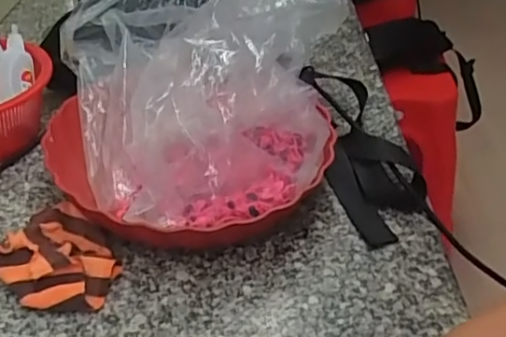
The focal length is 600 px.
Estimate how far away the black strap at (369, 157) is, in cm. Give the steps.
Endpoints: (299, 76), (396, 238)
True size ≈ 17.7 cm
Apparent size = √((396 − 299)² + (238 − 76)²) = 189 px
Distance = focal length × true size ÷ apparent size = 600 × 17.7 ÷ 189 = 56.2 cm
